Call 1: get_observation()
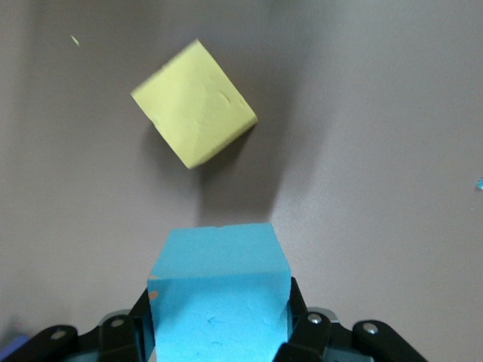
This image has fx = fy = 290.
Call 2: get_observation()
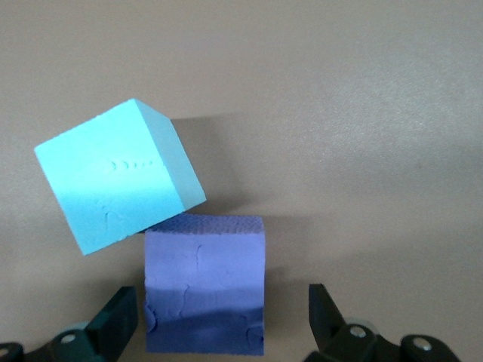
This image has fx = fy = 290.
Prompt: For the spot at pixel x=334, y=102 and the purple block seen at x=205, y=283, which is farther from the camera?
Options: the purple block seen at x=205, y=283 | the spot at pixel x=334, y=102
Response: the spot at pixel x=334, y=102

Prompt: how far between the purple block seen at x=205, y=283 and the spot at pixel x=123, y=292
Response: 4 centimetres

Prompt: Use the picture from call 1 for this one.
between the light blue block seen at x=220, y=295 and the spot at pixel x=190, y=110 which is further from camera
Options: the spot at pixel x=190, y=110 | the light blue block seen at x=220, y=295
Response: the spot at pixel x=190, y=110

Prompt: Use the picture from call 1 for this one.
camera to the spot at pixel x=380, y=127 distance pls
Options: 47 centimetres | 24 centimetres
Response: 24 centimetres

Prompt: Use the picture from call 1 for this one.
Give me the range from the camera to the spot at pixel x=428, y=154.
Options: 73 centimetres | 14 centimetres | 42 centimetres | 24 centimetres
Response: 24 centimetres

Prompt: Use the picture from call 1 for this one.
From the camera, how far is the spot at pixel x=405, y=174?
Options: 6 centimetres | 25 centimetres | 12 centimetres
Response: 25 centimetres

